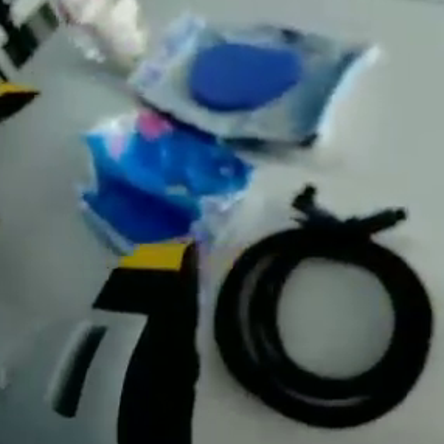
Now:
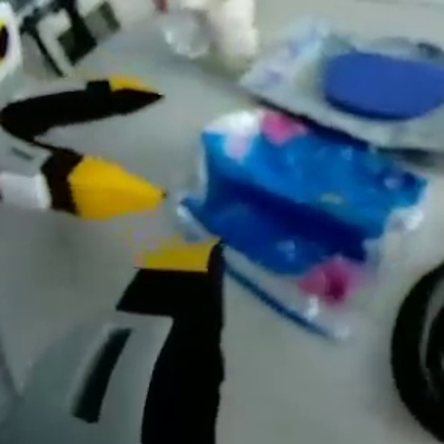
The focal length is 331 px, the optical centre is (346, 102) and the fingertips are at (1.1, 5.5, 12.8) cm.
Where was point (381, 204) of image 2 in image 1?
[214, 190]
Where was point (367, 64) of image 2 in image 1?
[227, 56]
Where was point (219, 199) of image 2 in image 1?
[105, 193]
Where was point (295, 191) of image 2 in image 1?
[152, 182]
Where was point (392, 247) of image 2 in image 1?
[212, 228]
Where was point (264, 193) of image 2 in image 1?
[131, 187]
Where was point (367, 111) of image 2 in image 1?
[218, 103]
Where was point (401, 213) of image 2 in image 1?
[214, 199]
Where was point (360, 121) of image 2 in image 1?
[212, 114]
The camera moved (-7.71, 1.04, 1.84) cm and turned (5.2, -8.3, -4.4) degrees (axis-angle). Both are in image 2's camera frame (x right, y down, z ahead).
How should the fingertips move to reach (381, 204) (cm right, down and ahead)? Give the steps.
In image 1: (214, 190)
Lens distortion: too large to triangulate
Estimated depth ~ 17.3 cm
Right of the camera ~ 1.9 cm
Down from the camera ~ 5.5 cm
Offset = (right, down, depth) - fingertips = (1.9, 5.5, 17.3) - (1.1, 5.5, 12.8) = (0.8, 0.0, 4.5) cm
Between the fingers? no
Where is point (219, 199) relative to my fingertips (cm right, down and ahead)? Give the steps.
In image 1: (105, 193)
Lens distortion: too large to triangulate
Estimated depth ~ 18.9 cm
Right of the camera ~ -7.9 cm
Down from the camera ~ 6.0 cm
Offset = (right, down, depth) - fingertips = (-7.9, 6.0, 18.9) - (1.1, 5.5, 12.8) = (-9.0, 0.5, 6.1) cm
Between the fingers? no
